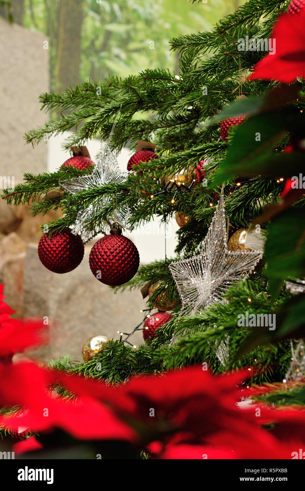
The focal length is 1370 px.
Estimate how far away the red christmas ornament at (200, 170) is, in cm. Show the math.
Edge pixels: (200, 161), (201, 181)
Physical size ~ 3.8 cm
Size in pixels = sqrt((201 - 200)**2 + (181 - 161)**2) = 20 px
Depth = focal length * physical size / size in pixels = 1370 * 3.8 / 20 = 260.3 cm
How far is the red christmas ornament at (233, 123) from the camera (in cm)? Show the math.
Edge pixels: (245, 115), (224, 141)
Physical size ~ 5.7 cm
Size in pixels = sqrt((245 - 224)**2 + (141 - 115)**2) = 33 px
Depth = focal length * physical size / size in pixels = 1370 * 5.7 / 33 = 236.6 cm
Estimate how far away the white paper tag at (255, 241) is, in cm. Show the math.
Edge pixels: (244, 242), (264, 242)
Physical size ~ 3.3 cm
Size in pixels = 264 - 244 = 20 px
Depth = focal length * physical size / size in pixels = 1370 * 3.3 / 20 = 226.1 cm
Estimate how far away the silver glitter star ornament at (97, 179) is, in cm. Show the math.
Edge pixels: (106, 144), (106, 234)
Physical size ~ 15.7 cm
Size in pixels = 234 - 144 = 90 px
Depth = focal length * physical size / size in pixels = 1370 * 15.7 / 90 = 239.0 cm
